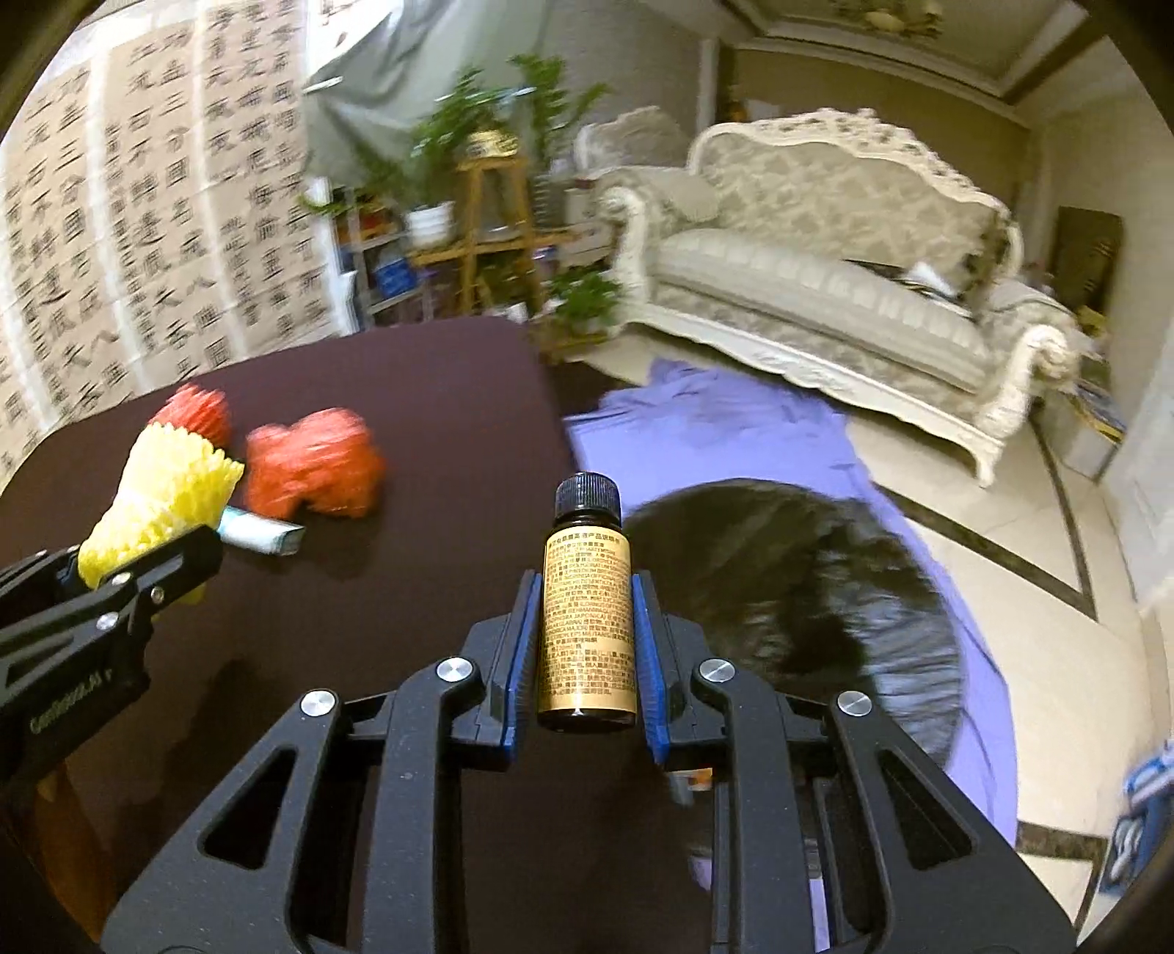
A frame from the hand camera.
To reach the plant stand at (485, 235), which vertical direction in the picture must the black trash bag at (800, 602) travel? Up.
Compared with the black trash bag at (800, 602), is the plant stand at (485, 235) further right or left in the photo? Left.
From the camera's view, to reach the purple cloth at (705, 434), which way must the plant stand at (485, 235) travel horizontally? Right.
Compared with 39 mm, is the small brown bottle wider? No.
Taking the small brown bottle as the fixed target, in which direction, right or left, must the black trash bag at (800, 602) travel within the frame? Left.
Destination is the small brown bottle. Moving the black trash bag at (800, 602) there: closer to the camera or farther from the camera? Closer.
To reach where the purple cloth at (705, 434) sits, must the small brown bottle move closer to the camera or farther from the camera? Farther.
